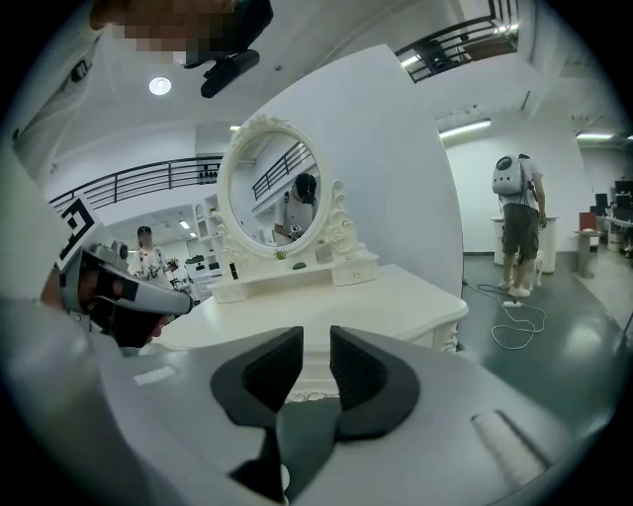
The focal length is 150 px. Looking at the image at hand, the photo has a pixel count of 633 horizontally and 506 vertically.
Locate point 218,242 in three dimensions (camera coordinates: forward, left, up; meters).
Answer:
(2.034, 1.492, 0.158)

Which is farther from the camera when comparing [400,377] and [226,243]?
[226,243]

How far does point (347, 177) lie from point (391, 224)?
1.167 feet

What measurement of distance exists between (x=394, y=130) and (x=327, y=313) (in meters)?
0.862

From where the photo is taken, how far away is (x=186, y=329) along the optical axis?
388mm

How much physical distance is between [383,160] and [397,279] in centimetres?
57.7

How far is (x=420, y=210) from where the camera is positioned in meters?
0.594

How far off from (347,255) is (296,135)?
0.588 meters

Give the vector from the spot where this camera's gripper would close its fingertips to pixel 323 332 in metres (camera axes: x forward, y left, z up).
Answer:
(0.197, -0.024, -0.121)

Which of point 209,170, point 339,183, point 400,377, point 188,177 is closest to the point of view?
point 400,377

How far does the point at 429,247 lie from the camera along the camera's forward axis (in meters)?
0.601

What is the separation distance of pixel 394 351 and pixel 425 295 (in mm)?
372

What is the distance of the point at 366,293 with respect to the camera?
44.7cm

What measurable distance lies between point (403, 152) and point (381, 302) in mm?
690

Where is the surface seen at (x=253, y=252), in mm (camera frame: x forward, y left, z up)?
(664, 290, 2)

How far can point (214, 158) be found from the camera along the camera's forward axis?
318.9 centimetres

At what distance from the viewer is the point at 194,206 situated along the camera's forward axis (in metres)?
1.950

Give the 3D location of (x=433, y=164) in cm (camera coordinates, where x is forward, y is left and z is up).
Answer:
(50.9, -52.8, 39.8)

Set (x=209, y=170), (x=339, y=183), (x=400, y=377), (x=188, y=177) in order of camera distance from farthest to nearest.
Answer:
(x=209, y=170), (x=188, y=177), (x=339, y=183), (x=400, y=377)

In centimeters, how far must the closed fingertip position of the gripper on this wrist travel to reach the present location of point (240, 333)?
35.3

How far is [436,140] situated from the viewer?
0.466 meters

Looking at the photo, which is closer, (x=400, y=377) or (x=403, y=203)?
(x=400, y=377)

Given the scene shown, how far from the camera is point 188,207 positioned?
112.12 inches

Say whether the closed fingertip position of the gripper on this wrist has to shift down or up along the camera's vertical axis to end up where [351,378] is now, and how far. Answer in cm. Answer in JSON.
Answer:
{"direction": "down", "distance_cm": 2.7}

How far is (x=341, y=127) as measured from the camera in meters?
0.718

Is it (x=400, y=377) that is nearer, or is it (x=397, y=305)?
(x=400, y=377)

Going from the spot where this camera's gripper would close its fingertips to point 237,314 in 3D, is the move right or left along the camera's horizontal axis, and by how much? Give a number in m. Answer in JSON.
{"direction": "left", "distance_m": 0.268}
